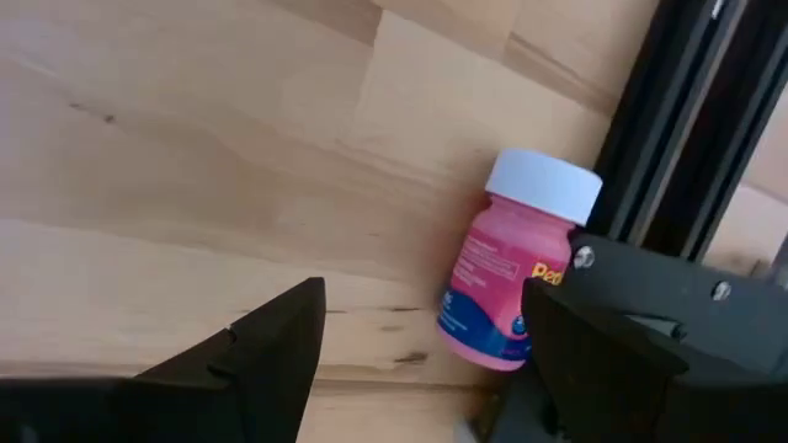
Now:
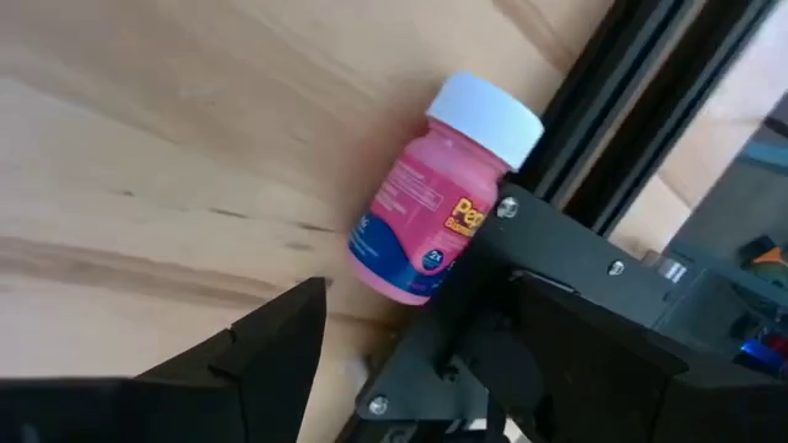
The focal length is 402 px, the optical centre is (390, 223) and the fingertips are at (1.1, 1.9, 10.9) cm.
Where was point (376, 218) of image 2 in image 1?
[458, 293]
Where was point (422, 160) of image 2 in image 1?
[491, 233]
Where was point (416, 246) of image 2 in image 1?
[502, 315]
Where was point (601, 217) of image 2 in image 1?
[688, 243]
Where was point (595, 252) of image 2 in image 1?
[694, 280]
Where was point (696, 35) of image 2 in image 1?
[734, 61]
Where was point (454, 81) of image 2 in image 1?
[506, 157]
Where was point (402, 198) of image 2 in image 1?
[479, 272]
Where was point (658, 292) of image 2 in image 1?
[784, 306]
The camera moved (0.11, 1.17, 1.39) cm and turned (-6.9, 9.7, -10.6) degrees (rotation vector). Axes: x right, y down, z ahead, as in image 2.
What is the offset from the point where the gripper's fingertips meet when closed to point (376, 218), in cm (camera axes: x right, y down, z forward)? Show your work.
Match in image 1: (458, 293)
Lens distortion: small
Without the rotation = (458, 293) rotated by (6.9, -9.7, 10.6) degrees = (380, 248)
Shift in y = 248 − 218 = 30 px
Pixels from centre = 248 − 223 = 25 px
Depth = (focal length × move down − pixels from centre × move ahead) / shift = (402 × 1.17 − 25 × 1.39) / 30 = (470.34 − 34.75) / 30 = 435.59 / 30 = 14.5 cm
Right of the camera = (x − centre x) × depth / focal length = (376 − 390) × 14.5 / 402 = -0.5 cm
Down from the camera = (y − centre y) × depth / focal length = (218 − 223) × 14.5 / 402 = -0.2 cm
From the fingertips = (right, down, depth) − fingertips = (-0.5, -0.2, 14.5) − (1.1, 1.9, 10.9) = (-1.6, -2.1, 3.6) cm
If I closed now, would that point be between the fingertips? no
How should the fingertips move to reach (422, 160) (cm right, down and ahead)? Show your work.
Match in image 1: (491, 233)
Lens distortion: small
Without the rotation = (491, 233) rotated by (6.9, -9.7, 10.6) degrees = (422, 197)
Shift in y = 197 − 160 = 37 px
Pixels from centre = 197 − 223 = -26 px
Depth = (focal length × move down − pixels from centre × move ahead) / shift = (402 × 1.17 − (-26) × 1.39) / 37 = (470.34 − (-36.14)) / 37 = 506.48 / 37 = 13.7 cm
Right of the camera = (x − centre x) × depth / focal length = (422 − 390) × 13.7 / 402 = 1.1 cm
Down from the camera = (y − centre y) × depth / focal length = (160 − 223) × 13.7 / 402 = -2.1 cm
From the fingertips = (right, down, depth) − fingertips = (1.1, -2.1, 13.7) − (1.1, 1.9, 10.9) = (0.0, -4.0, 2.8) cm
If I closed now, would that point be between the fingertips? no
